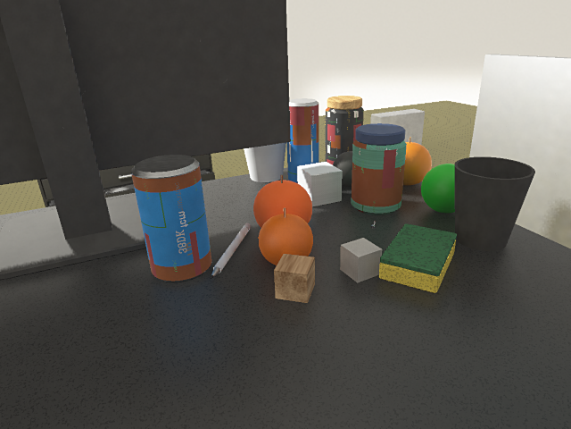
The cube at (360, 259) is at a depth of 41cm.
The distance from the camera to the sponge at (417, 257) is 41cm.
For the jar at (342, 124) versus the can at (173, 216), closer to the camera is the can.
